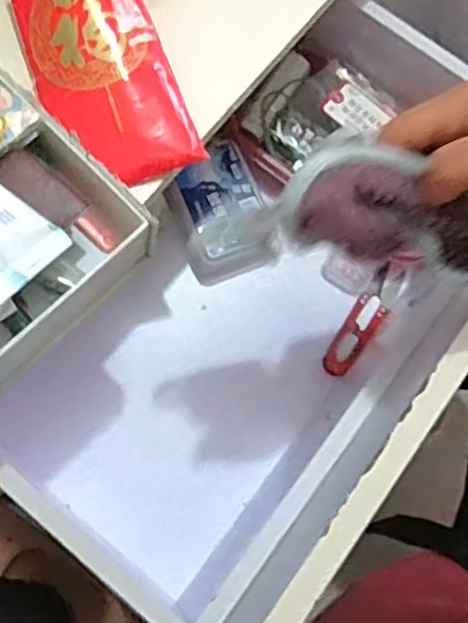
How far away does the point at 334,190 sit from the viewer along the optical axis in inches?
12.04

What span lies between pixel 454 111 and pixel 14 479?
0.304m

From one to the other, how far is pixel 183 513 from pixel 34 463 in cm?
11.0

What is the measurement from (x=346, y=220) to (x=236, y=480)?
260 mm

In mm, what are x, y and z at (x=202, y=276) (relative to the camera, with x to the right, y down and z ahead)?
(-25, -28, 536)

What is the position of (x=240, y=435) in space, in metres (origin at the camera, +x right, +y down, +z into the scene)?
(0.003, 0.089, 0.519)

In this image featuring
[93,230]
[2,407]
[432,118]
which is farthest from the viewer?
[2,407]

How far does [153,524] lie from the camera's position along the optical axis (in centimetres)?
49.4

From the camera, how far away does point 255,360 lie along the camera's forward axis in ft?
1.747

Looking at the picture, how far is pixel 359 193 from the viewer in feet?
1.029

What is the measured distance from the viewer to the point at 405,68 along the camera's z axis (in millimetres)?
528

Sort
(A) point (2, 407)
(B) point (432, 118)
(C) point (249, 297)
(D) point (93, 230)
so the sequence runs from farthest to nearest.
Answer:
1. (C) point (249, 297)
2. (A) point (2, 407)
3. (D) point (93, 230)
4. (B) point (432, 118)

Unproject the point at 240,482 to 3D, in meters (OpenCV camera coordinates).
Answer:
(0.003, 0.120, 0.511)

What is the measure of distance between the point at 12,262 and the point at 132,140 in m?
0.110

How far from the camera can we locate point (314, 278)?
1.820 feet

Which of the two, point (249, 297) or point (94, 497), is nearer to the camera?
point (94, 497)

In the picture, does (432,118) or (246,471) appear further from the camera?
(246,471)

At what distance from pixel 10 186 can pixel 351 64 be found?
0.324m

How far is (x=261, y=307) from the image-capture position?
1.779ft

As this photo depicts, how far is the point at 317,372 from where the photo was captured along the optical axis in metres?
0.537

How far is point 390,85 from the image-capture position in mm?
545

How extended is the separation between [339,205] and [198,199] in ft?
0.750
